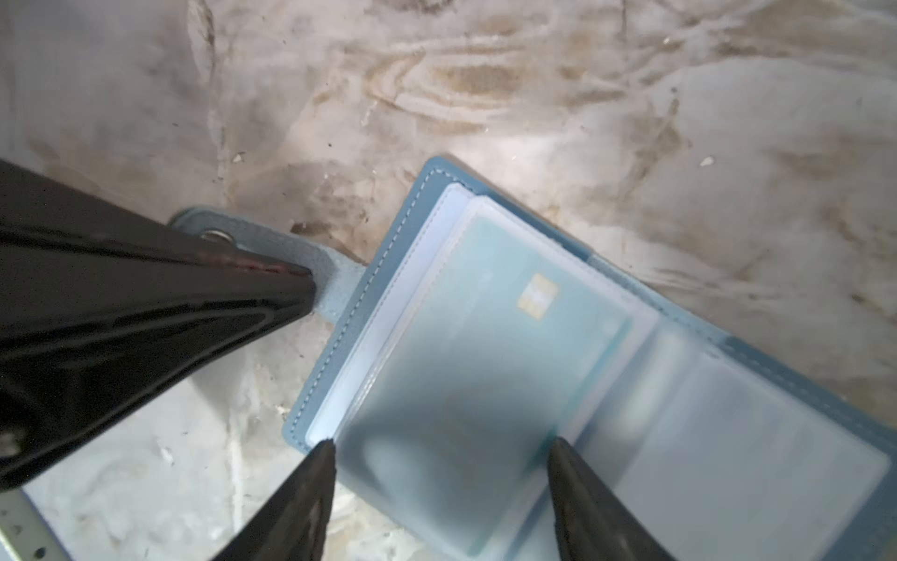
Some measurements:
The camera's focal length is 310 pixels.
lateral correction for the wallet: right
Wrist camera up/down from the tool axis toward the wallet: up
